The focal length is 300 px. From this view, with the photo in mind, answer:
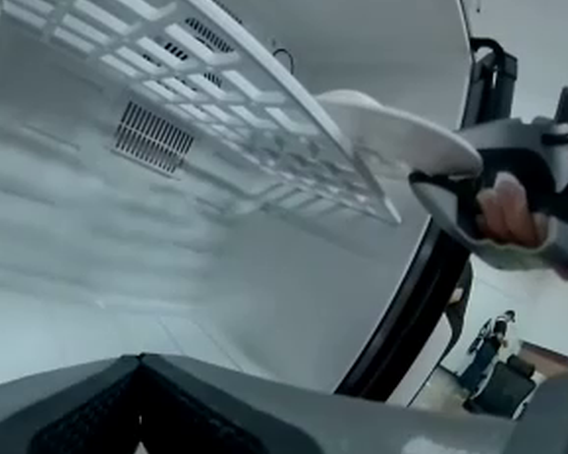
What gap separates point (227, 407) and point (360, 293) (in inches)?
10.33

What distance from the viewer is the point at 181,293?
1.212 ft

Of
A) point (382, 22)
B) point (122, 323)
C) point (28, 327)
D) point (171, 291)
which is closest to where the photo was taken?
point (28, 327)

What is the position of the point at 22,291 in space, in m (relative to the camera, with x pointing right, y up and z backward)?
(-0.209, -0.061, -0.179)

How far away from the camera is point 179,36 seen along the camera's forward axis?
0.110 metres

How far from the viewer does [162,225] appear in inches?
12.35

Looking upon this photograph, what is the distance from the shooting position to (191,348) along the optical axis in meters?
0.286

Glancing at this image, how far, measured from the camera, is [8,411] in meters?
0.045

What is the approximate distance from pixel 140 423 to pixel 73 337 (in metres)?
0.136

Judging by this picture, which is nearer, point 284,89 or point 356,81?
point 284,89

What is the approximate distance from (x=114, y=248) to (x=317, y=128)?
233 millimetres

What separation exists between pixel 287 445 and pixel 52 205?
0.850 ft

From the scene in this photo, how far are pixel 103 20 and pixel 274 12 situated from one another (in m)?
0.282

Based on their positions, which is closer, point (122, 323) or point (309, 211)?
point (122, 323)

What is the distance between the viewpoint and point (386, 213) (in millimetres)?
297

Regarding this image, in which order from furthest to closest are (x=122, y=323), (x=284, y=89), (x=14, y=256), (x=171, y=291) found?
(x=171, y=291)
(x=122, y=323)
(x=14, y=256)
(x=284, y=89)

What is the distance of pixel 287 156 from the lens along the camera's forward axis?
0.252 meters

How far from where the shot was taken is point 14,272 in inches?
7.49

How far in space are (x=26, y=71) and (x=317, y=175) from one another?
0.266 meters

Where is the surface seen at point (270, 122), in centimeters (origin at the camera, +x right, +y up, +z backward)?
(-0.6, 6.4, -18.6)

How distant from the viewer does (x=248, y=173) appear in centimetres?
39.4

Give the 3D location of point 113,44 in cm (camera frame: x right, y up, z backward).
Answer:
(-8.3, 10.2, -12.5)

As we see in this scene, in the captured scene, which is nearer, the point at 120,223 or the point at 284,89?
the point at 284,89
